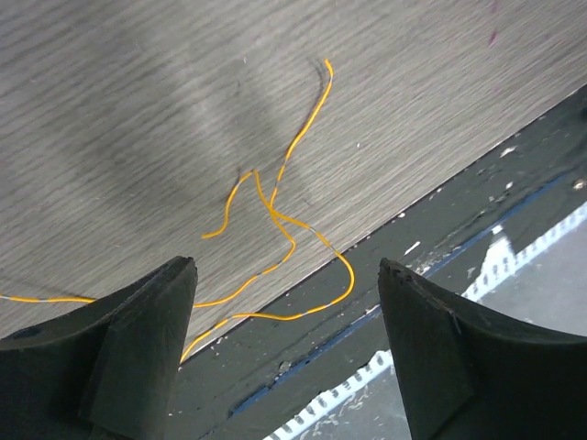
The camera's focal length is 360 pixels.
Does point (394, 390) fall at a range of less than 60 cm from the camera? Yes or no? Yes
